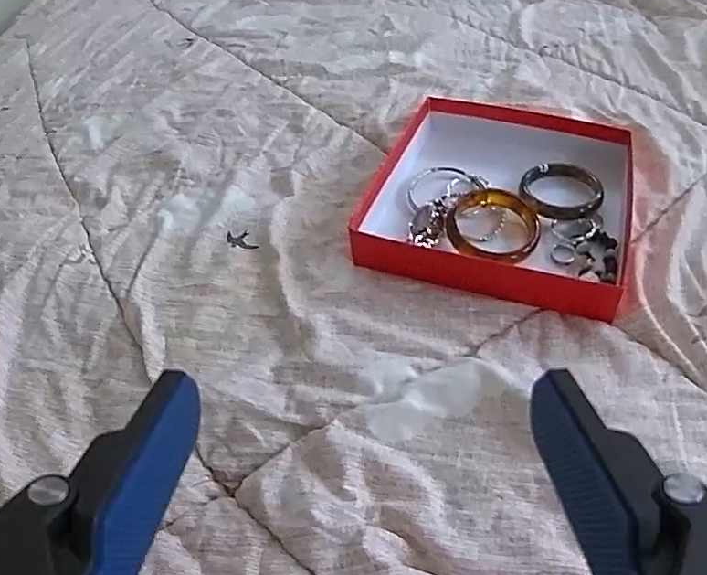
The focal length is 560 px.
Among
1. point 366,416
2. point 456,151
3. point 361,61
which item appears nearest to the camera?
point 366,416

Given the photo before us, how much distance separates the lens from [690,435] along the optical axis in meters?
0.293

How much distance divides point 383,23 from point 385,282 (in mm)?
515

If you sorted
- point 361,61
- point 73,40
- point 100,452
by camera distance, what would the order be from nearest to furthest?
point 100,452, point 361,61, point 73,40

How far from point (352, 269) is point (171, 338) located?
0.147 metres

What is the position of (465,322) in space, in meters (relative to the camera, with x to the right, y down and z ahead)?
(0.077, 0.025, 0.382)

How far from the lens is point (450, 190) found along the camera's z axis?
0.482m

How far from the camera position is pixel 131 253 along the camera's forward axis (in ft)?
1.553

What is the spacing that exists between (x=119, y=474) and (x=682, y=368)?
14.08 inches

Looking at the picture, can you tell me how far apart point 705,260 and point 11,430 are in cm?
55.4

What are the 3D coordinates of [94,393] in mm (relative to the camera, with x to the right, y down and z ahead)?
(-195, 84, 389)

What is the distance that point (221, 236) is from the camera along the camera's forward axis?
472 millimetres

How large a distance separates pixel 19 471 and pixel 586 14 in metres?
0.910

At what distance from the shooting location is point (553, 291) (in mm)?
371

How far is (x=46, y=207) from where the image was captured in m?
0.540

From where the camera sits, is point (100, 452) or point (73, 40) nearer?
point (100, 452)

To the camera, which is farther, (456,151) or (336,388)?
(456,151)

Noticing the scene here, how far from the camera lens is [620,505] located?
0.072 m

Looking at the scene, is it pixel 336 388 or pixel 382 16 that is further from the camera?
pixel 382 16

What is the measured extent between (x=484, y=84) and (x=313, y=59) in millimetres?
236

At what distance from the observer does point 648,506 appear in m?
0.070

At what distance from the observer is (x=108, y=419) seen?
1.221 feet

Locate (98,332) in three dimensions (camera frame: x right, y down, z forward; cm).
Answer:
(-20.7, 4.0, 42.3)
